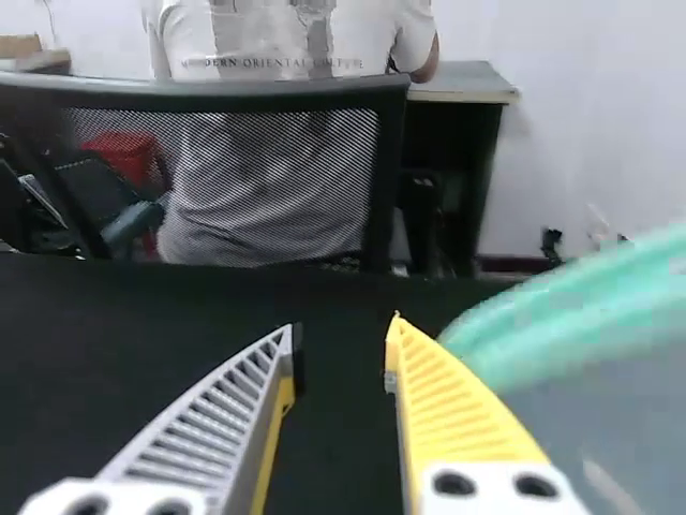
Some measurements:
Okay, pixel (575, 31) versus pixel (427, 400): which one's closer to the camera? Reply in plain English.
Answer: Closer: pixel (427, 400)
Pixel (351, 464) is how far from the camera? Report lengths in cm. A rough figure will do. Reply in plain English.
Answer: It's roughly 32 cm from the lens.
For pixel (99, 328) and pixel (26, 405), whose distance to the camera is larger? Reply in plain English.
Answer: Pixel (99, 328) lies farther out.
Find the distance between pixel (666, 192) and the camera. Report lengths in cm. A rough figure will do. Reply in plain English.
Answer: 116 cm.
